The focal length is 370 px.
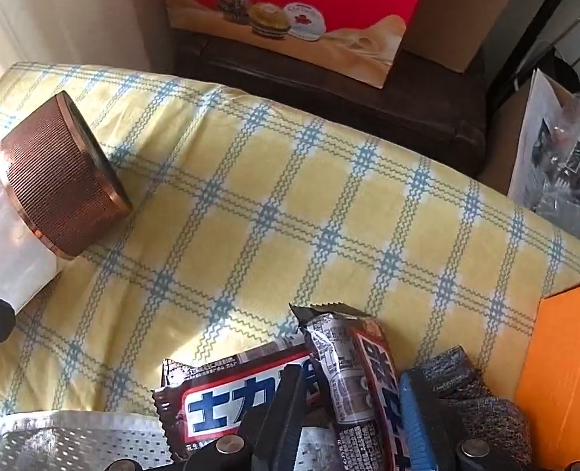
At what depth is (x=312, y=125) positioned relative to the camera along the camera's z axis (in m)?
0.176

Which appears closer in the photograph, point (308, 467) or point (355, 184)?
point (308, 467)

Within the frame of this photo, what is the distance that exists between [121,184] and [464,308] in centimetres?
16.9

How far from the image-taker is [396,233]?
157 millimetres

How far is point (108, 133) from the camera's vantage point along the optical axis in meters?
0.177

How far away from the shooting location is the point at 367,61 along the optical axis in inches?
14.05

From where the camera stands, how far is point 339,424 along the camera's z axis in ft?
0.336

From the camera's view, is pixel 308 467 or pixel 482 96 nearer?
pixel 308 467

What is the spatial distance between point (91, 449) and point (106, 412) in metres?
0.017

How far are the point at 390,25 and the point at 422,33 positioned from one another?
12.9cm

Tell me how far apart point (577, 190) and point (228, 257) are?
0.380 metres

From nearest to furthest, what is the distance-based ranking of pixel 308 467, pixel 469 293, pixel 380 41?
1. pixel 308 467
2. pixel 469 293
3. pixel 380 41

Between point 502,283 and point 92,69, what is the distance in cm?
26.5

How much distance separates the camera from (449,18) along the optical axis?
0.368 m

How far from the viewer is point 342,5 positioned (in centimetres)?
30.9

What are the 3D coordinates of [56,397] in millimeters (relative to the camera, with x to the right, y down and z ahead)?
(-108, 65, 129)

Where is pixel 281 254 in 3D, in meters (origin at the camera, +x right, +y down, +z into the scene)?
(-0.004, 0.008, 0.155)

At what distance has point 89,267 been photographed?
15.2 cm

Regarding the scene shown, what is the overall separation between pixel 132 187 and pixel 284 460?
0.142 meters

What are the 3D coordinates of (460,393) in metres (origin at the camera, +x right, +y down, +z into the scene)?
(0.066, 0.062, 0.124)

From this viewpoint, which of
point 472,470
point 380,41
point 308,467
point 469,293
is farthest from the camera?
point 380,41

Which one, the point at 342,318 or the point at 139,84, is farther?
the point at 139,84

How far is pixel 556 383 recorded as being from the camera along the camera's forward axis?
108mm
